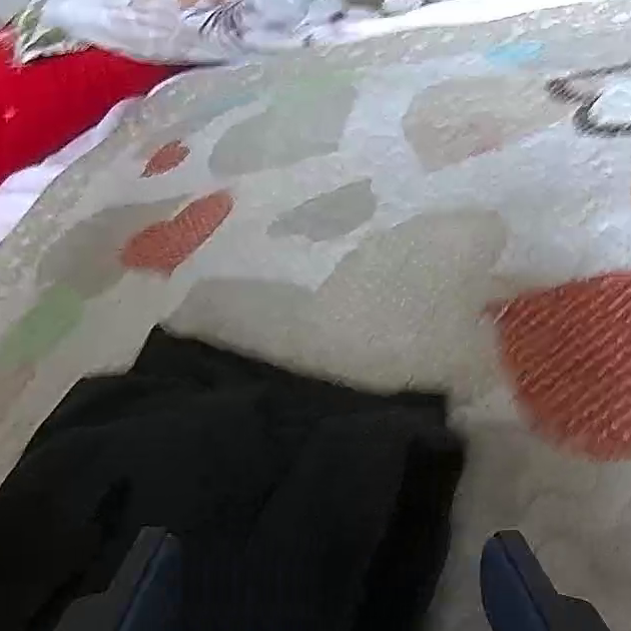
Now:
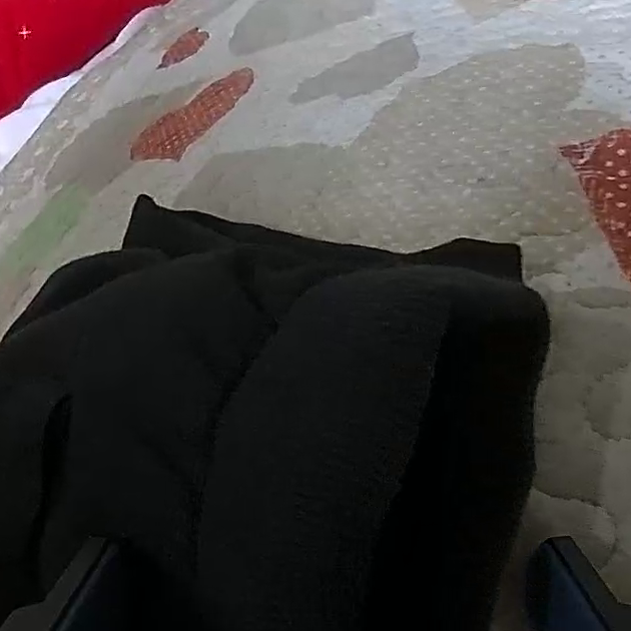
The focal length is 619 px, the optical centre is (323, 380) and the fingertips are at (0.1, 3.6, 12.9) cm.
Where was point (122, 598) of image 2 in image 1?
[175, 596]
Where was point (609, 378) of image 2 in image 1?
[504, 481]
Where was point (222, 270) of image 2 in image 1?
[244, 410]
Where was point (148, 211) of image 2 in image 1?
[160, 339]
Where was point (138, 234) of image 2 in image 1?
[152, 360]
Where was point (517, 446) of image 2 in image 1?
[438, 528]
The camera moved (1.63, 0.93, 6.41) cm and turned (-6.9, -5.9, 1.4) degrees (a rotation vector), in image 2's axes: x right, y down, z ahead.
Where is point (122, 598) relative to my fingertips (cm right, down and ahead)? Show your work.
In image 1: (175, 596)
Lens distortion: large, but it mostly cancels out here
With the camera's turn undone = (175, 596) rotated by (6.9, 5.9, -1.4) degrees = (249, 515)
Shift in x = 249 - 122 = 127 px
Pixels from centre = 249 - 323 = -74 px
Depth = (focal length · move right - pixels from centre · move ahead) / shift = (619 · 1.63 - (-74) · 6.41) / 127 = (1008.97 - (-474.34)) / 127 = 1483.31 / 127 = 11.7 cm
Right of the camera ≈ -4.1 cm
Down from the camera ≈ 4.5 cm
From the fingertips = (right, down, depth) - fingertips = (-4.1, 4.5, 11.7) - (0.1, 3.6, 12.9) = (-4.2, 0.9, -1.2) cm
Between the fingers? maybe
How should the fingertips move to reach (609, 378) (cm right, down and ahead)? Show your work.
In image 1: (504, 481)
Lens distortion: too large to triangulate
Estimated depth ≈ 12.5 cm
Right of the camera ≈ 6.2 cm
Down from the camera ≈ -0.1 cm
From the fingertips = (right, down, depth) - fingertips = (6.2, -0.1, 12.5) - (0.1, 3.6, 12.9) = (6.1, -3.7, -0.4) cm
Between the fingers? no
